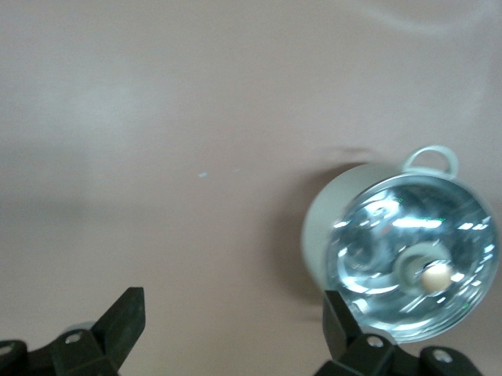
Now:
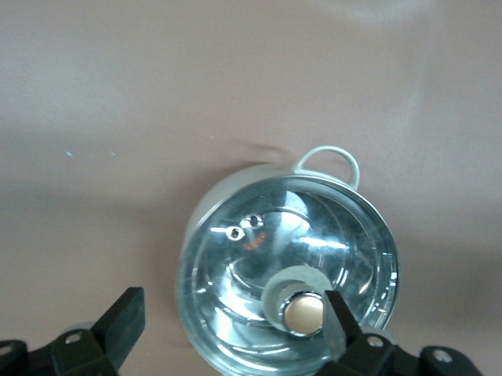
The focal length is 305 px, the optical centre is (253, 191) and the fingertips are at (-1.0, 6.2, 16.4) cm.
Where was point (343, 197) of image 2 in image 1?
[448, 188]
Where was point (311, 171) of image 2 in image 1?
[418, 169]
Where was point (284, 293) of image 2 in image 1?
[413, 265]
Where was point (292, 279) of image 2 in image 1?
[417, 254]
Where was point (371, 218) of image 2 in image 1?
[472, 204]
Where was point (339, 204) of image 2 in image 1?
[444, 194]
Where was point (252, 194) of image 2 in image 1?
[374, 192]
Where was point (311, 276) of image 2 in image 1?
[431, 251]
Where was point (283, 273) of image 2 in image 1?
[409, 251]
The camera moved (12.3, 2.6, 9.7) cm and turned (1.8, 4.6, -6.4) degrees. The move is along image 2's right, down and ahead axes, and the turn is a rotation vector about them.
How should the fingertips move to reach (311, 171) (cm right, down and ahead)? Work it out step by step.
Same point in image 1: (418, 169)
Lens distortion: small
Corrected for the turn = (418, 169) rotated by (-1.8, -4.6, 6.4) degrees = (388, 196)
Disparity in x = 388 - 311 = 77 px
Pixels from centre = 388 - 253 = 135 px
Depth = (focal length × move right - pixels from centre × move ahead) / disparity = (305 × 12.3 - 135 × 9.7) / 77 = (3751.5 - 1309.5) / 77 = 2442 / 77 = 31.7 cm
Right of the camera = (x - centre x) × depth / focal length = (311 - 253) × 31.7 / 305 = 6.0 cm
Down from the camera = (y - centre y) × depth / focal length = (171 - 191) × 31.7 / 305 = -2.1 cm
Offset = (right, down, depth) - fingertips = (6.0, -2.1, 31.7) - (-1.0, 6.2, 16.4) = (7.0, -8.3, 15.3) cm
Would the fingertips close on that exact spot? no
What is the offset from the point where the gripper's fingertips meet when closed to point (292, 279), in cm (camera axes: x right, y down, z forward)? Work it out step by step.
Same point in image 1: (417, 254)
Lens distortion: small
Corrected for the turn = (417, 254) rotated by (-1.8, -4.6, 6.4) degrees = (380, 278)
Disparity in x = 380 - 292 = 88 px
Pixels from centre = 380 - 253 = 127 px
Depth = (focal length × move right - pixels from centre × move ahead) / disparity = (305 × 12.3 - 127 × 9.7) / 88 = (3751.5 - 1231.9) / 88 = 2519.6 / 88 = 28.6 cm
Right of the camera = (x - centre x) × depth / focal length = (292 - 253) × 28.6 / 305 = 3.7 cm
Down from the camera = (y - centre y) × depth / focal length = (279 - 191) × 28.6 / 305 = 8.3 cm
Offset = (right, down, depth) - fingertips = (3.7, 8.3, 28.6) - (-1.0, 6.2, 16.4) = (4.7, 2.1, 12.2) cm
Would the fingertips close on that exact spot? no
